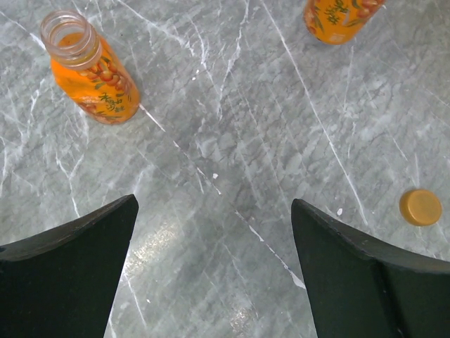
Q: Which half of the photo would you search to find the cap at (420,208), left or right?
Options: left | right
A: right
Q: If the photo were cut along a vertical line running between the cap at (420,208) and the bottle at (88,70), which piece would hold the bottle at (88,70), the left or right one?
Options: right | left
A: left
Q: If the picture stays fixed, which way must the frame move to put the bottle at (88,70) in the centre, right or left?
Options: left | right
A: left
